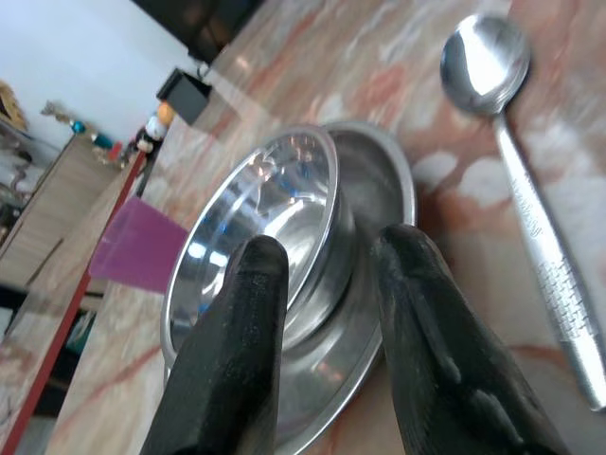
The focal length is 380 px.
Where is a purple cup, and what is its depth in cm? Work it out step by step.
Pixel: (133, 248)
Endpoints: (124, 285), (154, 209)
Apparent span = √((154 − 124)² + (285 − 209)²) = 82 px
True span ≈ 6.5 cm
Depth = focal length × true span / apparent span = 380 × 6.5 / 82 = 30.1 cm
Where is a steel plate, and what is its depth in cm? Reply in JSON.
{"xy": [384, 189], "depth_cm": 19.6}
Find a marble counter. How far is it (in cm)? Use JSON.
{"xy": [398, 56], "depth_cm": 27.3}
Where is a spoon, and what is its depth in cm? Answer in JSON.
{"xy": [516, 162], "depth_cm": 15.4}
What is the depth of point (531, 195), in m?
0.144
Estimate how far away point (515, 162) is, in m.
0.155
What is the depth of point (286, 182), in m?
0.234
